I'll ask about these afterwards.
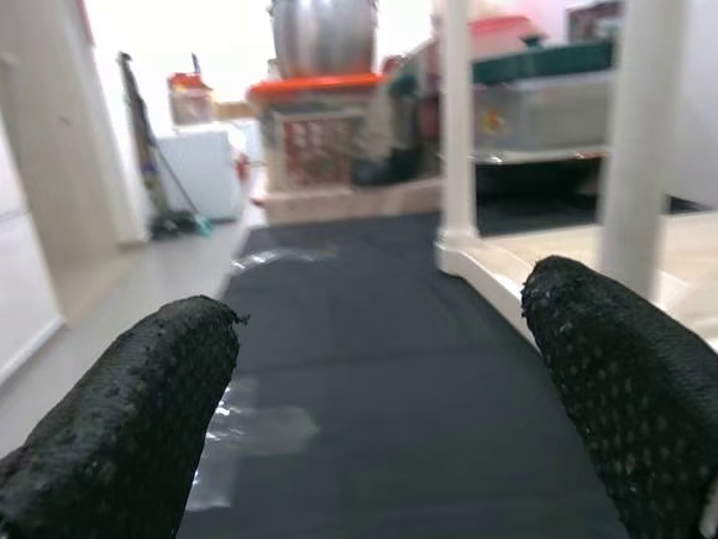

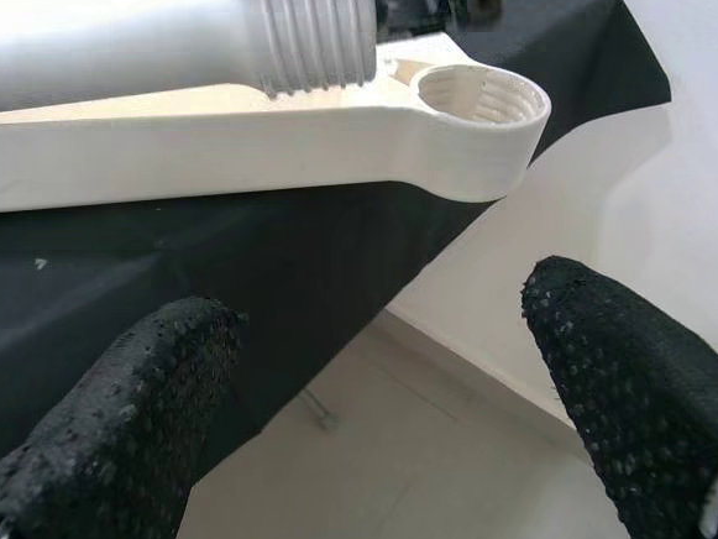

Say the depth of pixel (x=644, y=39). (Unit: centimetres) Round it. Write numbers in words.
Forty-five centimetres.

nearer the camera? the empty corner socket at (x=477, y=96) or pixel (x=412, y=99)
Pixel (x=412, y=99).

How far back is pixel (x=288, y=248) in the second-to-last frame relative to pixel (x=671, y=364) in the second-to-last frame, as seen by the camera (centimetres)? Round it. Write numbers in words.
Seventy-eight centimetres.

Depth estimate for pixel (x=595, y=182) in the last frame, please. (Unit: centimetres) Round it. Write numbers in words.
Fifty-nine centimetres.

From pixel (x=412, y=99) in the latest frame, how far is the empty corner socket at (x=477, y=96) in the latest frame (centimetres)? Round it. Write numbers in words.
Six centimetres.

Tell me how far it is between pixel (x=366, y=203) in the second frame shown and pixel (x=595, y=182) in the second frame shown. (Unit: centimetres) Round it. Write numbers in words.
Forty-six centimetres.

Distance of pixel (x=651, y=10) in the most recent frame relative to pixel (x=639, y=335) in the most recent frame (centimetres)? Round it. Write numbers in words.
Fifty-one centimetres.

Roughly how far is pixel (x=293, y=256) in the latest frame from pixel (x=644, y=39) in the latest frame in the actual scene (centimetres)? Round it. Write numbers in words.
Forty-two centimetres.

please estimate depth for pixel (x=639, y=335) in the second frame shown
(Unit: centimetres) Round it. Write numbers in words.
Seven centimetres.

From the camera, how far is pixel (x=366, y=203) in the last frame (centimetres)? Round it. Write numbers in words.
Twenty-two centimetres.

